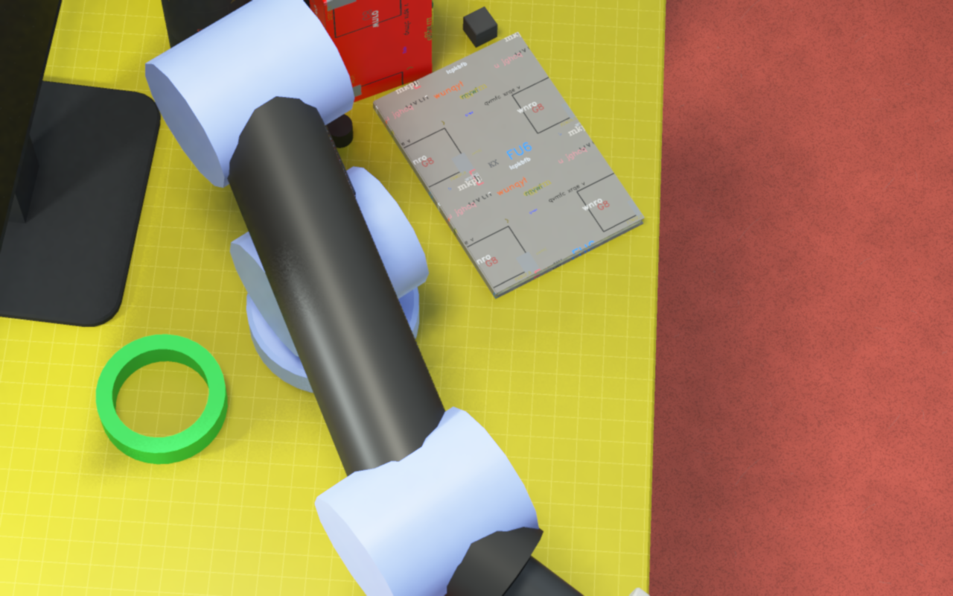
Input: Estimate the real-world distance between the block at column 480, row 27 and the book at column 508, row 165. Report lengths in meters. Number only.
Output: 0.13
Input: Compute the depth of the cap at column 341, row 131 in camera coordinates. Report lengths in meters. Number only.
Output: 1.90
Input: From the cap at column 341, row 131, how far is the point at column 468, row 444 (meters)? Number only.
Output: 0.46
Input: Please identify which of the point at column 526, row 215 and the point at column 293, row 274 is nearest the camera.
Output: point at column 293, row 274
Input: how far away is the book at column 508, row 165 from the camera in this shot
Report lengths in meters. Number only.
Output: 1.90
Input: Does the point at column 101, row 4 appear closer to the camera than the point at column 468, row 444 in this picture? Yes or no?
Output: no
Input: For my depth test, please say which of the block at column 480, row 27 and the point at column 779, row 45 is the farther object.
Output: point at column 779, row 45
